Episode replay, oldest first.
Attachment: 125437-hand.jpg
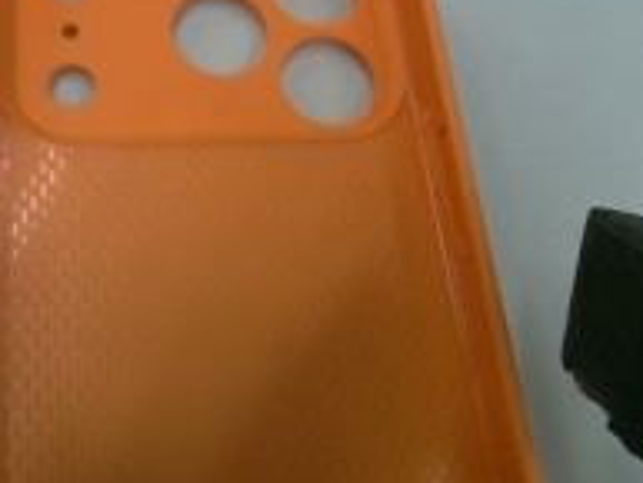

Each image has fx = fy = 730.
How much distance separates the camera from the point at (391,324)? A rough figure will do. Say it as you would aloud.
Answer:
twelve centimetres
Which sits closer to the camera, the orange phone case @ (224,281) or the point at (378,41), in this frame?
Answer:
the orange phone case @ (224,281)
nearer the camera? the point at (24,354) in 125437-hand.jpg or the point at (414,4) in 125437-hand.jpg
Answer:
the point at (24,354) in 125437-hand.jpg
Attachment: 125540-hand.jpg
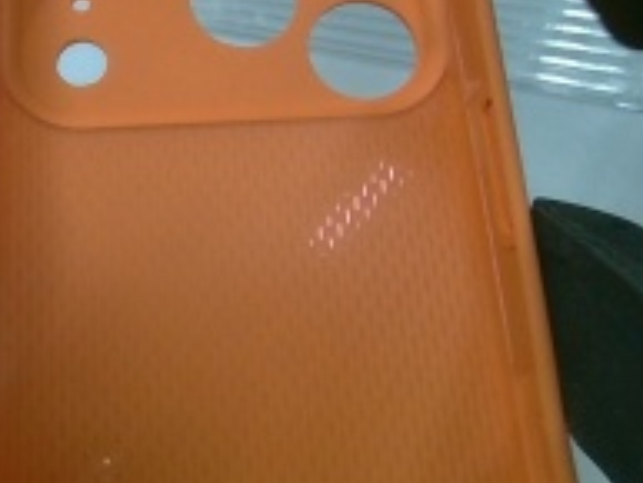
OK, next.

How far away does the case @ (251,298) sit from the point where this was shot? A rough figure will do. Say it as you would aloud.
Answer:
nine centimetres
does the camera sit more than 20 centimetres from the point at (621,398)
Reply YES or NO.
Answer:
NO
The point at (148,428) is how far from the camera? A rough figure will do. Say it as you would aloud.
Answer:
nine centimetres
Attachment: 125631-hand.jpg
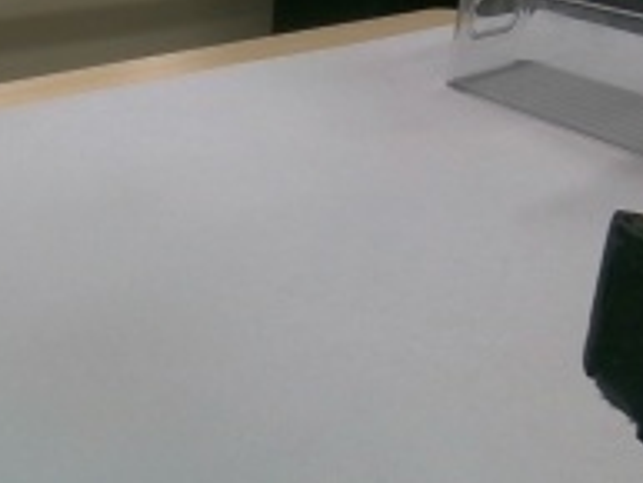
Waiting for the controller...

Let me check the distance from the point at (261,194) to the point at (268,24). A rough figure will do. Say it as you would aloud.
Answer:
one hundred seventy centimetres
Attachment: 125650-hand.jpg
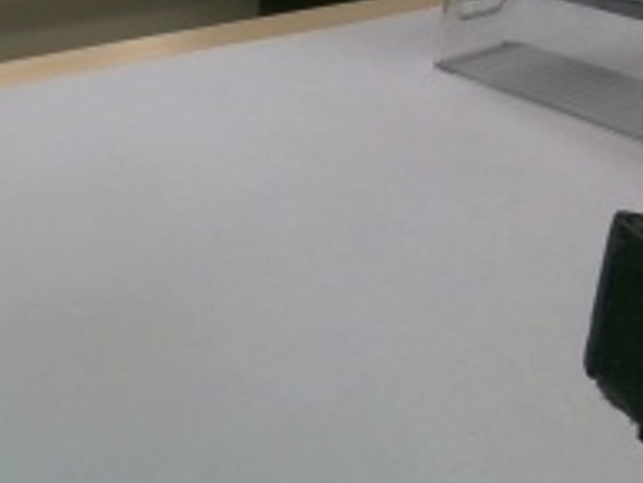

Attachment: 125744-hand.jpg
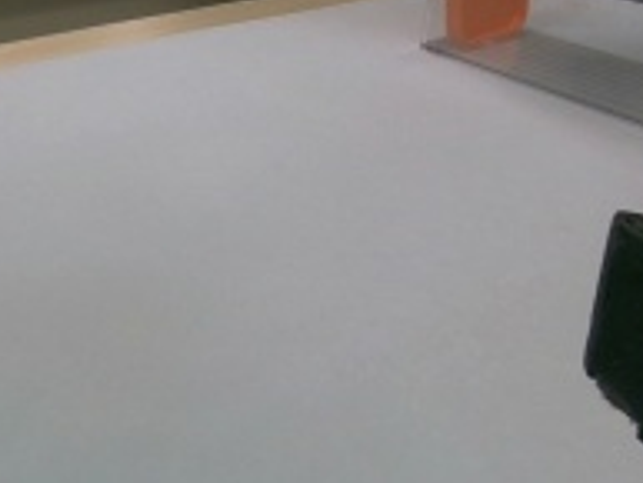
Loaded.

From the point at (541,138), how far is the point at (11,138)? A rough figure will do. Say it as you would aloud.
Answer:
twenty-seven centimetres
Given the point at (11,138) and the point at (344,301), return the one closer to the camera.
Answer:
the point at (344,301)
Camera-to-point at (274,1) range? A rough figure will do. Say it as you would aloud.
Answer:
sixty-three centimetres
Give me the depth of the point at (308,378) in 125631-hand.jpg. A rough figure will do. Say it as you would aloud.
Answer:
twenty-five centimetres
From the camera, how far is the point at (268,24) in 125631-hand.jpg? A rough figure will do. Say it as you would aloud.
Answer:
one hundred ninety-five centimetres
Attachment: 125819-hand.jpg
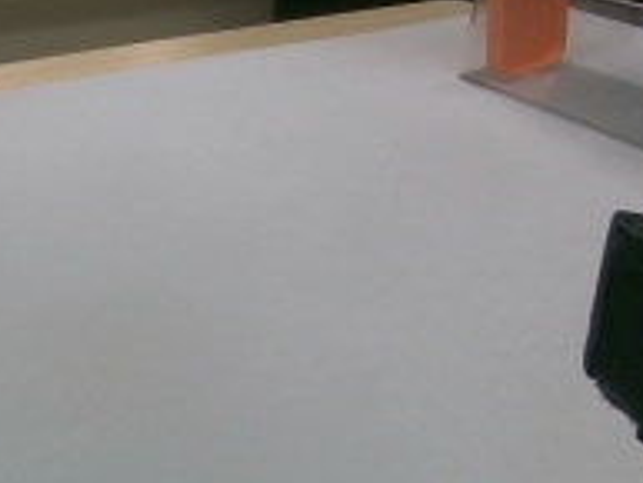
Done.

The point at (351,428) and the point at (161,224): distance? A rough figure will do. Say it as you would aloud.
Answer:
twelve centimetres
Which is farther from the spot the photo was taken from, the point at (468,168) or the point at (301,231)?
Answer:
the point at (468,168)
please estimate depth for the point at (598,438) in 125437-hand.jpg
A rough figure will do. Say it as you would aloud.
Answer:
twelve centimetres
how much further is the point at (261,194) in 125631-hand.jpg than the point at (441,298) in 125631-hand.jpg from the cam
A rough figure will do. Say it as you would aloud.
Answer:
six centimetres
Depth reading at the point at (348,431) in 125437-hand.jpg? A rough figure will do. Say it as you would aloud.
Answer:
eleven centimetres
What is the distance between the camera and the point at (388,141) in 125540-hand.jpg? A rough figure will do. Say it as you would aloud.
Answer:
ten centimetres
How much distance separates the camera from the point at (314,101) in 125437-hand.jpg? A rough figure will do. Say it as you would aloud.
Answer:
thirteen centimetres
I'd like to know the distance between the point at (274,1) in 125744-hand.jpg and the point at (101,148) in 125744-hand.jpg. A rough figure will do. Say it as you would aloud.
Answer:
thirty-four centimetres
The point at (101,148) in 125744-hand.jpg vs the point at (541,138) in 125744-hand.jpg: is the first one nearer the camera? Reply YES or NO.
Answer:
YES
